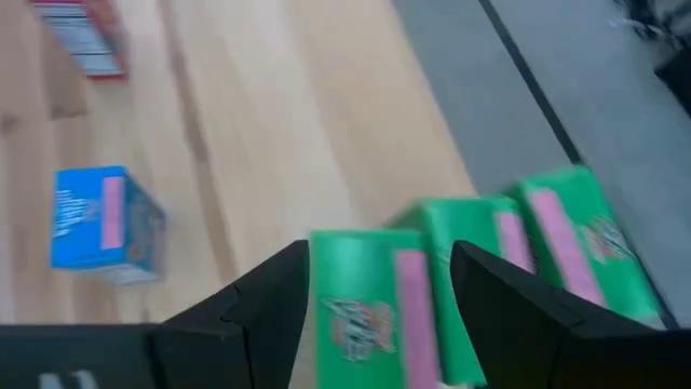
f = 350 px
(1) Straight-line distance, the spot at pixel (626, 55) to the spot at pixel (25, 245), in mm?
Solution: 2751 millimeters
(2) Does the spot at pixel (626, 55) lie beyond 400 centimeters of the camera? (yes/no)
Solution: no
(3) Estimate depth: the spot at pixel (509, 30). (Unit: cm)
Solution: 187.8 centimeters
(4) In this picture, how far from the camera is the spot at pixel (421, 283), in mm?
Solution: 128 millimeters
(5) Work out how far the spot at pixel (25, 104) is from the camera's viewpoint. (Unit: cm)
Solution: 37.5 centimeters
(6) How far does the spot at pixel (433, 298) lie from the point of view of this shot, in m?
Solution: 0.132 meters
